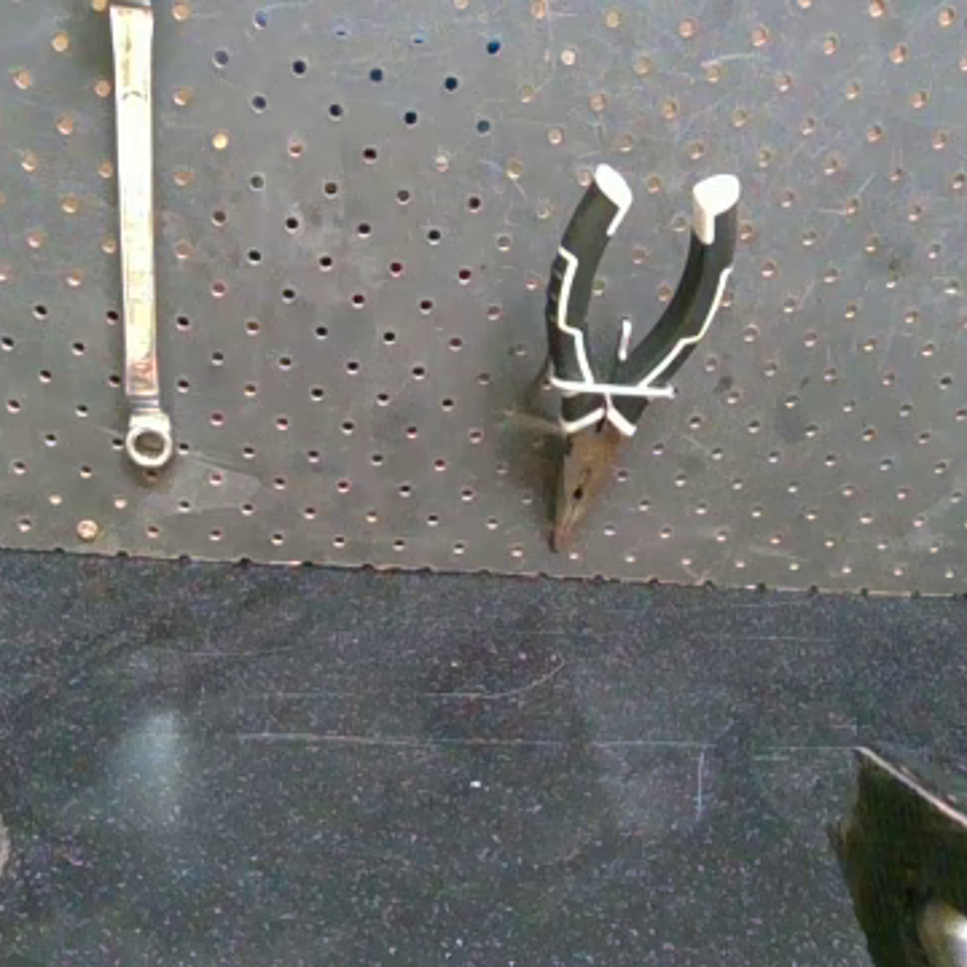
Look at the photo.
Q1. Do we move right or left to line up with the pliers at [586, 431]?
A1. The pliers at [586, 431]? right.

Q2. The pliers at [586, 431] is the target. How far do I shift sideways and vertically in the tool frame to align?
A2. You'd move 5.7 cm right and 5.7 cm down.

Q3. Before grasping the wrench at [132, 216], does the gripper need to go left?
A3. Yes.

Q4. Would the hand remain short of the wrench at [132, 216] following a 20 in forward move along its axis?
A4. No.

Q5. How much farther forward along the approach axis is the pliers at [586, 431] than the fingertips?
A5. Approx. 24.3 cm.

